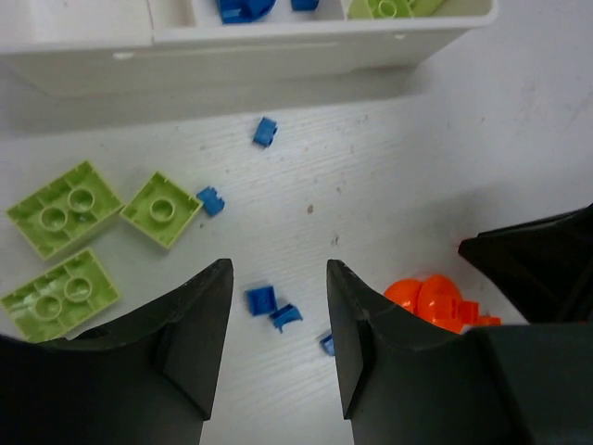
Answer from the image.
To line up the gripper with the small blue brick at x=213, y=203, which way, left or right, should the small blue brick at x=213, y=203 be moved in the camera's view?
right
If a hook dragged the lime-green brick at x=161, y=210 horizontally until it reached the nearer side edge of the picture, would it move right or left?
left
